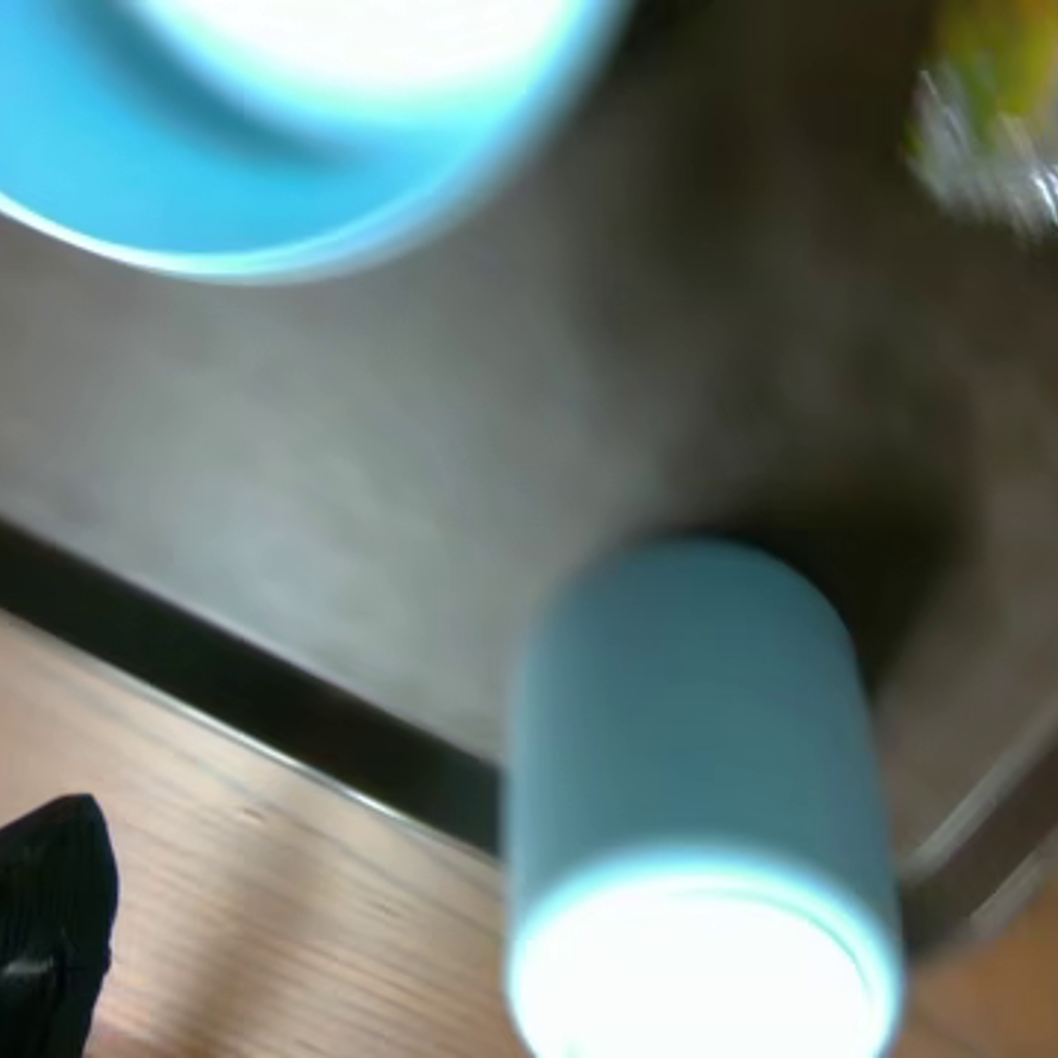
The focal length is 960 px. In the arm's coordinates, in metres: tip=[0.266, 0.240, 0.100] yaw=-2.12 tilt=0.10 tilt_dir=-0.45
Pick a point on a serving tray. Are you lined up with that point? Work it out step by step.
Serving tray: pixel (415, 442)
Going straight down, the gripper lands at: (619, 524)
Gap right in the image ≈ -0.041 m
Gap up in the image ≈ 0.017 m
Image right, in the arm's axes = (cos(yaw), sin(yaw)) = (cos(-2.12), sin(-2.12)) = (-0.522, -0.853)
Image up, in the arm's axes = (-sin(yaw), cos(yaw)) = (0.853, -0.522)
Move = gap right · image right + gap up · image up = -0.041 · (-0.522, -0.853) + 0.017 · (0.853, -0.522) = (0.036, 0.026) m
Target = tip + move = (0.266, 0.240) + (0.036, 0.026) = (0.302, 0.266) m
Distance to move = √(0.036² + 0.026²) = 0.044 m
Lined up (within 0.02 m)? 0.044 ≥ 0.02, so no
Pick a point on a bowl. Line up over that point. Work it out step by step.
Bowl: pixel (239, 119)
Going straight down, the gripper lands at: (619, 524)
Gap right in the image ≈ -0.069 m
Gap up in the image ≈ 0.078 m
Image right, in the arm's axes = (cos(yaw), sin(yaw)) = (cos(-2.12), sin(-2.12)) = (-0.522, -0.853)
Image up, in the arm's axes = (-sin(yaw), cos(yaw)) = (0.853, -0.522)
Move = gap right · image right + gap up · image up = -0.069 · (-0.522, -0.853) + 0.078 · (0.853, -0.522) = (0.103, 0.018) m
Target = tip + move = (0.266, 0.240) + (0.103, 0.018) = (0.369, 0.258) m
Distance to move = √(0.103² + 0.018²) = 0.105 m
Already lined up (within 0.02 m)? 0.105 ≥ 0.02, so no
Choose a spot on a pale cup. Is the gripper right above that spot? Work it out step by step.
Pale cup: pixel (692, 768)
Going straight down, the gripper lands at: (619, 524)
Gap right in the image ≈ 0.011 m
Gap up in the image ≈ -0.017 m
Image right, in the arm's axes = (cos(yaw), sin(yaw)) = (cos(-2.12), sin(-2.12)) = (-0.522, -0.853)
Image up, in the arm's axes = (-sin(yaw), cos(yaw)) = (0.853, -0.522)
Move = gap right · image right + gap up · image up = 0.011 · (-0.522, -0.853) + (-0.017) · (0.853, -0.522) = (-0.020, -0.001) m
Target = tip + move = (0.266, 0.240) + (-0.020, -0.001) = (0.246, 0.239) m
Distance to move = √((-0.020)² + (-0.001)²) = 0.02002 m
Lined up (within 0.02 m)? 0.02002 ≥ 0.02, so no
